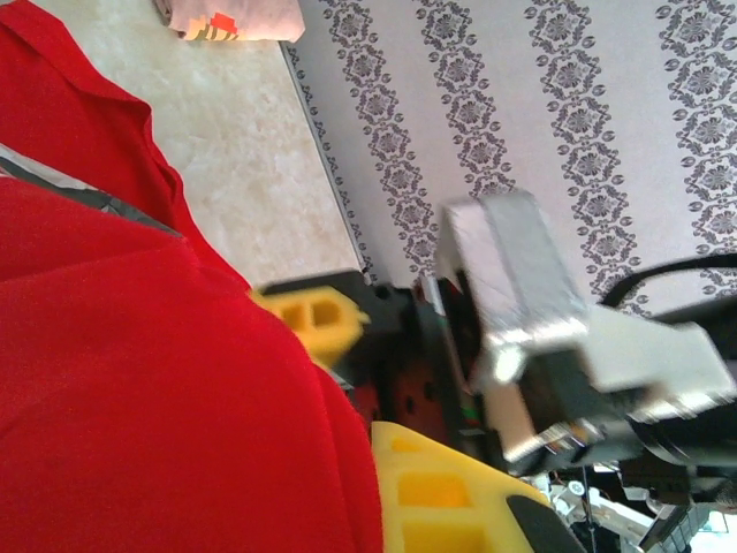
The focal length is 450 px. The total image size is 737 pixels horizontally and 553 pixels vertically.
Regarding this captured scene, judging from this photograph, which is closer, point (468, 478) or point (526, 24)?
point (468, 478)

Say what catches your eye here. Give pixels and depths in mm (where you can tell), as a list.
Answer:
- patterned wall [518, 104]: 617 mm
- red cloth [138, 403]

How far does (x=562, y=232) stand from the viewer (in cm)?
65.8

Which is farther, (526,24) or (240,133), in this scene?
(526,24)

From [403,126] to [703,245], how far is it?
44.3 cm

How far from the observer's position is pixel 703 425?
0.483 feet

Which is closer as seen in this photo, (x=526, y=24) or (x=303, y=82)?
(x=526, y=24)

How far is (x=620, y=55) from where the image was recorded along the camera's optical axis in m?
0.551

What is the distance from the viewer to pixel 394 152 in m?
0.714

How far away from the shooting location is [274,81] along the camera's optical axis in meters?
0.601

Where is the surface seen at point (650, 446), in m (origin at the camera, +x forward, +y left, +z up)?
(0.166, -0.107, -0.061)

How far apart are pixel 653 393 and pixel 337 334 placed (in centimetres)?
10.5

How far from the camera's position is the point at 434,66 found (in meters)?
0.643

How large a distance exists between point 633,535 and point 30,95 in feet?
5.025

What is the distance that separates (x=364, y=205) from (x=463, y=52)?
275 millimetres

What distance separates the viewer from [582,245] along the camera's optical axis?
0.654 m

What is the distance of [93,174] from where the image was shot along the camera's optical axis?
34.2 cm

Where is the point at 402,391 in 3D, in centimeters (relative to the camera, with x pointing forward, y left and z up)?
(17.2, -1.6, -4.2)
